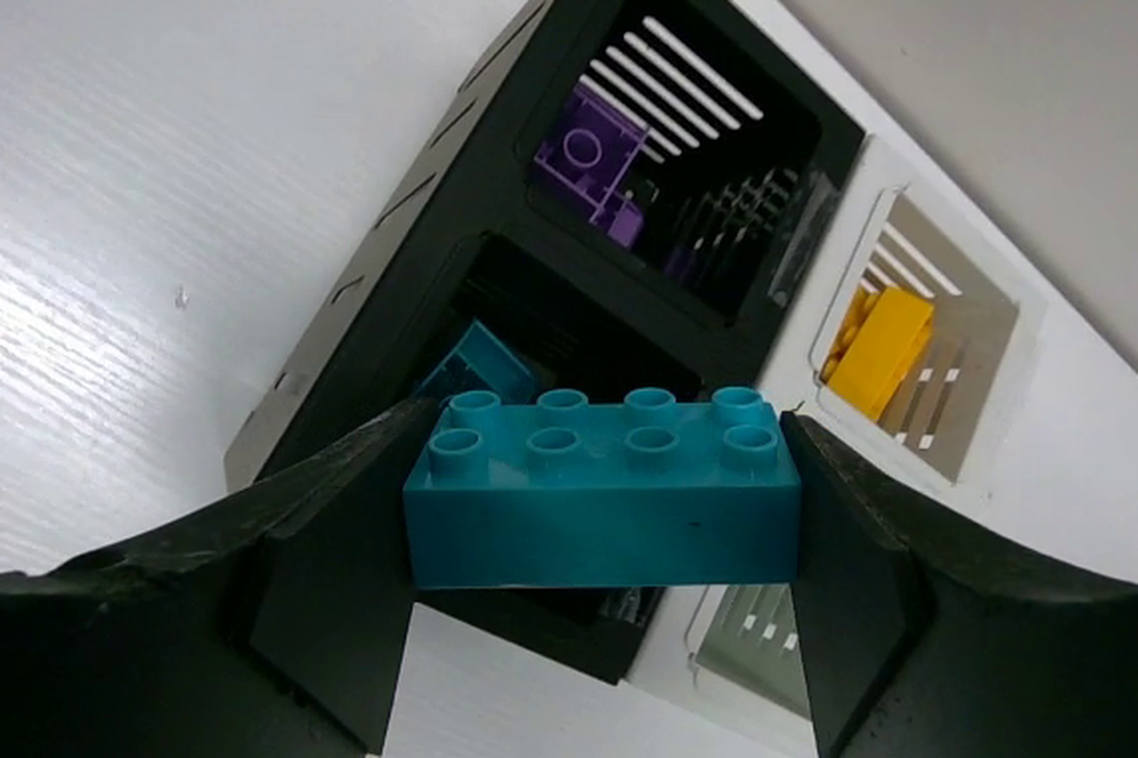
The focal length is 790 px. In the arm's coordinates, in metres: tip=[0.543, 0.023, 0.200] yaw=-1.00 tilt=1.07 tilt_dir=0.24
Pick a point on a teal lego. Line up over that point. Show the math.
Teal lego: pixel (602, 501)
Going straight down, the gripper lands at: (605, 425)
Gap right in the image ≈ -0.013 m
Gap up in the image ≈ -0.011 m
Image right, in the arm's axes = (cos(yaw), sin(yaw)) = (cos(-1.00), sin(-1.00)) = (0.540, -0.841)
Image up, in the arm's axes = (-sin(yaw), cos(yaw)) = (0.841, 0.540)
Move = gap right * image right + gap up * image up = -0.013 * (0.540, -0.841) + (-0.011) * (0.841, 0.540) = (-0.016, 0.005) m
Target = tip + move = (0.543, 0.023) + (-0.016, 0.005) = (0.527, 0.028) m
Distance to move = sqrt((-0.016)^2 + 0.005^2) = 0.017 m
Already lined up (within 0.02 m)? 0.017 < 0.02, so yes
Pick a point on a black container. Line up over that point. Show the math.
Black container: pixel (399, 310)
Going straight down, the gripper lands at: (605, 425)
Gap right in the image ≈ -0.027 m
Gap up in the image ≈ 0.026 m
Image right, in the arm's axes = (cos(yaw), sin(yaw)) = (cos(-1.00), sin(-1.00)) = (0.540, -0.841)
Image up, in the arm's axes = (-sin(yaw), cos(yaw)) = (0.841, 0.540)
Move = gap right * image right + gap up * image up = -0.027 * (0.540, -0.841) + 0.026 * (0.841, 0.540) = (0.007, 0.037) m
Target = tip + move = (0.543, 0.023) + (0.007, 0.037) = (0.550, 0.060) m
Distance to move = sqrt(0.007^2 + 0.037^2) = 0.038 m
Already lined up (within 0.02 m)? 0.038 >= 0.02, so no
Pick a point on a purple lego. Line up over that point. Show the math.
Purple lego: pixel (592, 174)
Going straight down, the gripper lands at: (605, 425)
Gap right in the image ≈ 0.044 m
Gap up in the image ≈ 0.081 m
Image right, in the arm's axes = (cos(yaw), sin(yaw)) = (cos(-1.00), sin(-1.00)) = (0.540, -0.841)
Image up, in the arm's axes = (-sin(yaw), cos(yaw)) = (0.841, 0.540)
Move = gap right * image right + gap up * image up = 0.044 * (0.540, -0.841) + 0.081 * (0.841, 0.540) = (0.092, 0.007) m
Target = tip + move = (0.543, 0.023) + (0.092, 0.007) = (0.635, 0.030) m
Distance to move = sqrt(0.092^2 + 0.007^2) = 0.092 m
Already lined up (within 0.02 m)? 0.092 >= 0.02, so no
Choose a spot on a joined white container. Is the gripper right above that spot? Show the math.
Joined white container: pixel (979, 372)
Going straight down, the gripper lands at: (605, 425)
Gap right in the image ≈ 0.185 m
Gap up in the image ≈ 0.018 m
Image right, in the arm's axes = (cos(yaw), sin(yaw)) = (cos(-1.00), sin(-1.00)) = (0.540, -0.841)
Image up, in the arm's axes = (-sin(yaw), cos(yaw)) = (0.841, 0.540)
Move = gap right * image right + gap up * image up = 0.185 * (0.540, -0.841) + 0.018 * (0.841, 0.540) = (0.115, -0.146) m
Target = tip + move = (0.543, 0.023) + (0.115, -0.146) = (0.658, -0.123) m
Distance to move = sqrt(0.115^2 + (-0.146)^2) = 0.186 m
Lined up (within 0.02 m)? 0.186 >= 0.02, so no
